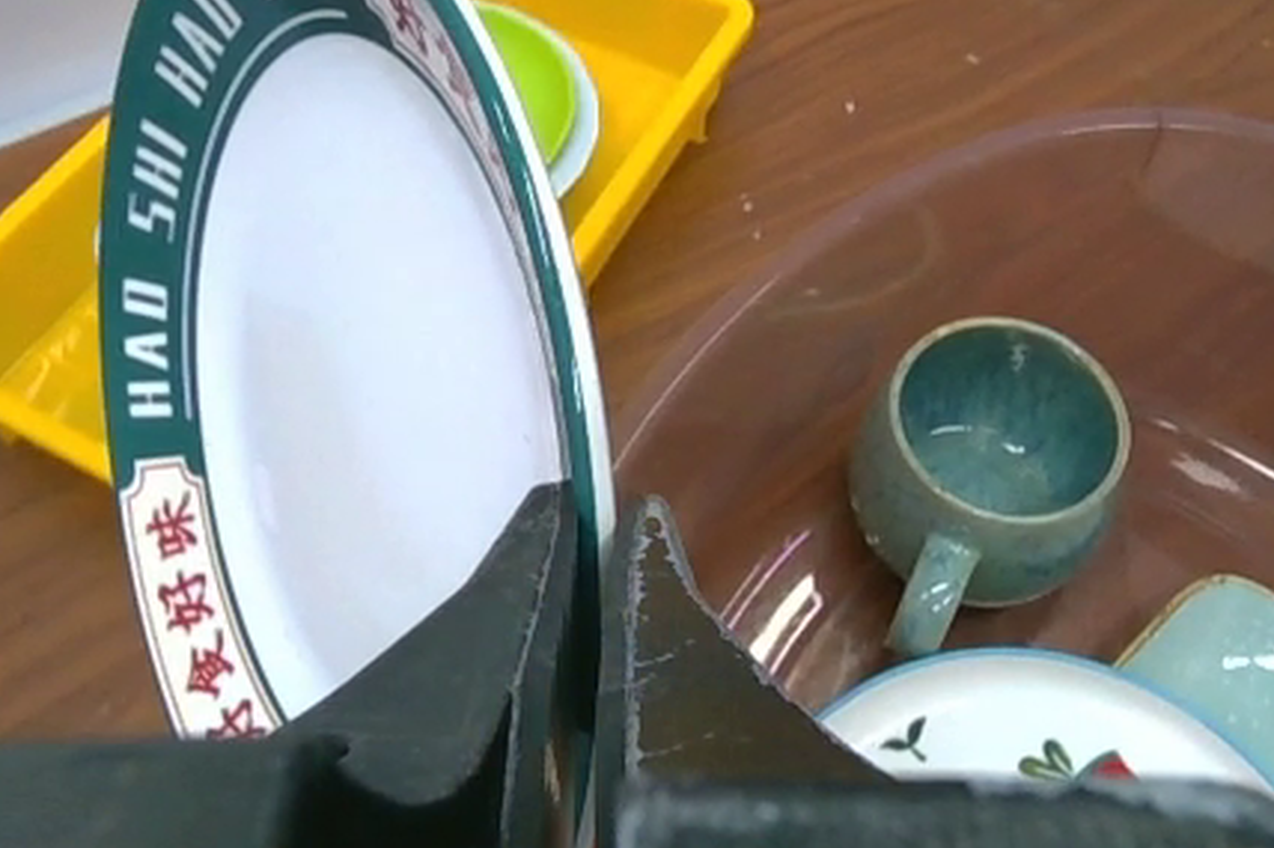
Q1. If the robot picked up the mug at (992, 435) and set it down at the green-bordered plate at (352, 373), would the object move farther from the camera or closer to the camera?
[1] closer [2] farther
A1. 1

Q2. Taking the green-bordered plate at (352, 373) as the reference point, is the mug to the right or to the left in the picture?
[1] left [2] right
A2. 2

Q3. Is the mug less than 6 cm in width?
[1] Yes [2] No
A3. 2

